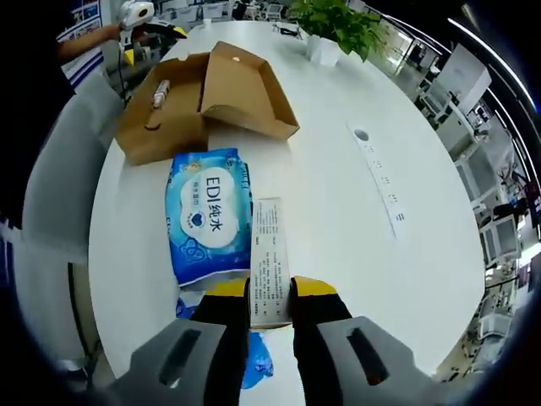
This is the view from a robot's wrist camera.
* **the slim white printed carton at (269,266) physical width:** 2.6 cm
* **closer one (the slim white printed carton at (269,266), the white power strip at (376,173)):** The slim white printed carton
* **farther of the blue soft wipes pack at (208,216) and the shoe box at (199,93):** The shoe box
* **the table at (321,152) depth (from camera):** 32.7 cm
